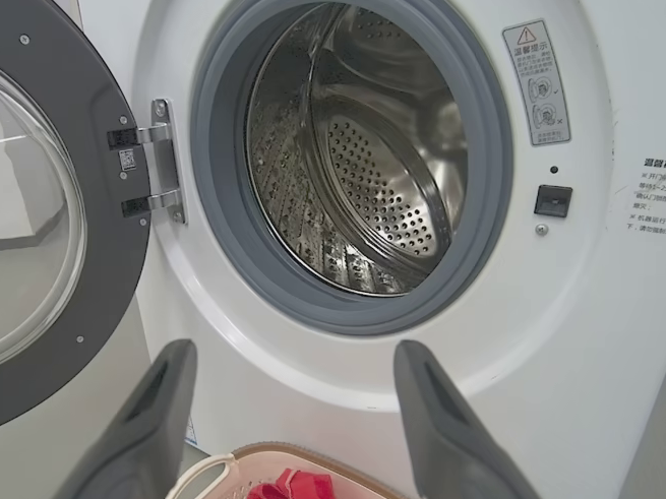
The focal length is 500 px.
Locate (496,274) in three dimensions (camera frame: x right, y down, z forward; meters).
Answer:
(0.131, 0.022, 0.421)

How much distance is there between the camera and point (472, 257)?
42.3 centimetres

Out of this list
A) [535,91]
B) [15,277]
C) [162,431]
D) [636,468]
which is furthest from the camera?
[636,468]

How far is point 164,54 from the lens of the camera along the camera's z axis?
53.3cm

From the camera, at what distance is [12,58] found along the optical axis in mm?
432

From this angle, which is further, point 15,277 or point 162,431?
point 15,277

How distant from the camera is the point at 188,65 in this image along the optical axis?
52.1 centimetres

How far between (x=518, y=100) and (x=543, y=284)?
5.38 inches

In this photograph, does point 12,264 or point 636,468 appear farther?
point 636,468

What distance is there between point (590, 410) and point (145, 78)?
533 millimetres

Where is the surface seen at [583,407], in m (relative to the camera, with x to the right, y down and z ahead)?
(0.195, 0.124, 0.398)

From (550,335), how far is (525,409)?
7.4 cm

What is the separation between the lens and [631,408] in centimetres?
38.0

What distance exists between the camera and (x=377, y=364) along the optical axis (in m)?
0.512

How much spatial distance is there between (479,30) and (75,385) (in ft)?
3.061

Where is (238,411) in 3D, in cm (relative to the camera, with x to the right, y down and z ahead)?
(-12.7, 21.7, 64.2)

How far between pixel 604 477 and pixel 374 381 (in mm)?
216

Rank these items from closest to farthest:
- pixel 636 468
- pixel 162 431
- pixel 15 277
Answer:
pixel 162 431 < pixel 15 277 < pixel 636 468

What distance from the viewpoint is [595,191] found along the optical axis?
363 millimetres

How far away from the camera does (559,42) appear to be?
35.2cm

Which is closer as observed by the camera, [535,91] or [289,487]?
[535,91]

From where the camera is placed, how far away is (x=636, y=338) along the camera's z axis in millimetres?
364

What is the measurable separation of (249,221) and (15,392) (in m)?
0.324
